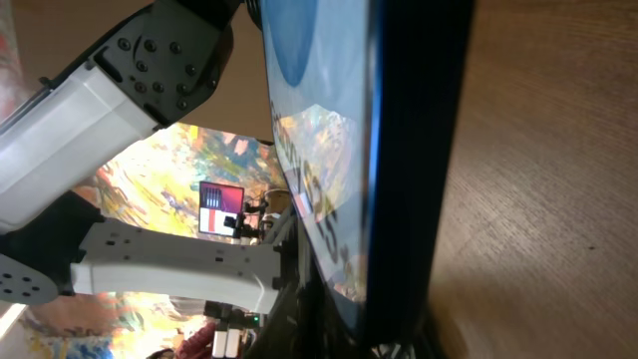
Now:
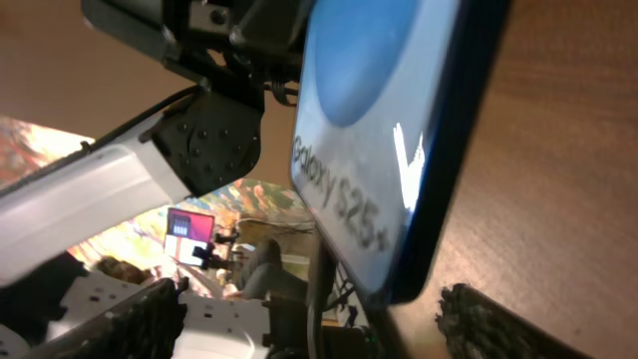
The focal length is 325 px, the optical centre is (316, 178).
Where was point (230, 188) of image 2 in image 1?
[257, 160]
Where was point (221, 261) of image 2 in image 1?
[252, 231]
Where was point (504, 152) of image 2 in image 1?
[520, 72]
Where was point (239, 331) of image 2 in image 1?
[250, 274]
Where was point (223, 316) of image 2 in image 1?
[234, 260]
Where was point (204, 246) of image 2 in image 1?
[235, 216]
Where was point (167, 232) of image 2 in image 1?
[201, 205]
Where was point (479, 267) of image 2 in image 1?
[492, 198]
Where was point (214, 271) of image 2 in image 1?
[246, 240]
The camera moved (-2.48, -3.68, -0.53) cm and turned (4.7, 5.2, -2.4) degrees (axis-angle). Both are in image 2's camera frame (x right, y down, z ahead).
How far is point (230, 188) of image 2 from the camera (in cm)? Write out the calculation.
In image 1: (257, 160)
Lens distortion: small
Corrected for the turn = (257, 160) rotated by (-4.7, -5.2, 2.4) degrees = (226, 183)
Disparity in y = 183 - 188 = -5 px, too small to triangulate
Depth: about 265.3 cm
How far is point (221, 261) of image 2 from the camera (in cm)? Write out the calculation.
In image 1: (252, 231)
Lens distortion: small
Corrected for the turn = (252, 231) rotated by (-4.7, -5.2, 2.4) degrees = (216, 257)
Disparity in x = 216 - 221 = -5 px, too small to triangulate
Depth: about 231.7 cm
